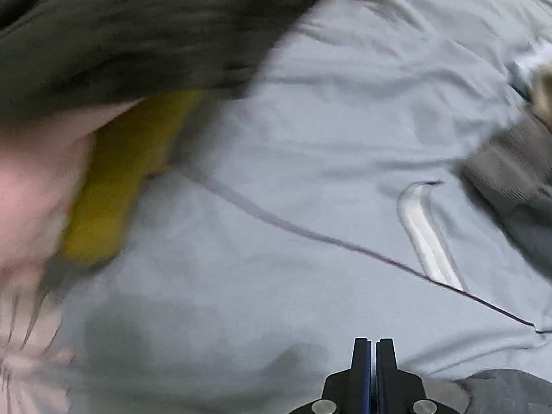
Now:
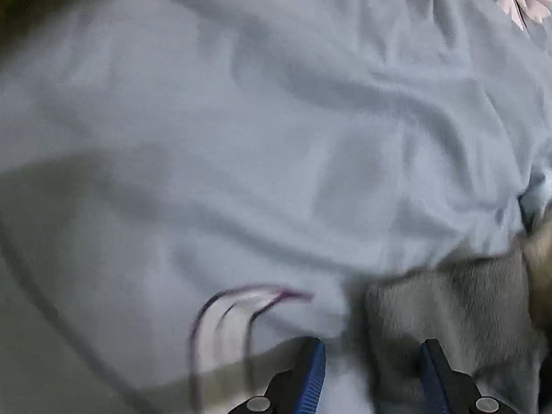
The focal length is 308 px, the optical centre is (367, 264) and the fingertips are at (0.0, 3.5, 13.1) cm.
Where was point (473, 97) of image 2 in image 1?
[451, 49]
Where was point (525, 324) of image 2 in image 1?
out of view
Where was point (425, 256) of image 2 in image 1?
[479, 139]
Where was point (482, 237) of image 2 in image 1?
[503, 116]
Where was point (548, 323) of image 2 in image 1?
out of view
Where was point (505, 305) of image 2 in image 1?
[536, 143]
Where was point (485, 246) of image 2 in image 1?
[508, 119]
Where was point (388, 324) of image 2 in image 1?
[482, 176]
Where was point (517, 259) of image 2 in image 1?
[526, 117]
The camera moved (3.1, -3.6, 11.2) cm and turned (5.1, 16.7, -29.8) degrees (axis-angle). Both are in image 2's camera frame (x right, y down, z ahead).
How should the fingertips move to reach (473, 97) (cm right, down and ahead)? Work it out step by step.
Same point in image 1: (451, 49)
Lens distortion: too large to triangulate
Depth by eye ≈ 13.9 cm
Right of the camera ≈ 5.6 cm
Down from the camera ≈ -8.9 cm
From the fingertips = (right, down, depth) - fingertips = (5.6, -8.9, 13.9) - (0.0, 3.5, 13.1) = (5.6, -12.4, 0.8) cm
Would the fingertips close on that exact spot? no
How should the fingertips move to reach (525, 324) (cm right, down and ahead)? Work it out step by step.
Same point in image 1: out of view, so can't triangulate
Depth by eye ≈ 14.5 cm
Right of the camera ≈ 8.4 cm
Down from the camera ≈ 3.2 cm
From the fingertips = (right, down, depth) - fingertips = (8.4, 3.2, 14.5) - (0.0, 3.5, 13.1) = (8.4, -0.3, 1.4) cm
Would the fingertips close on that exact spot? no
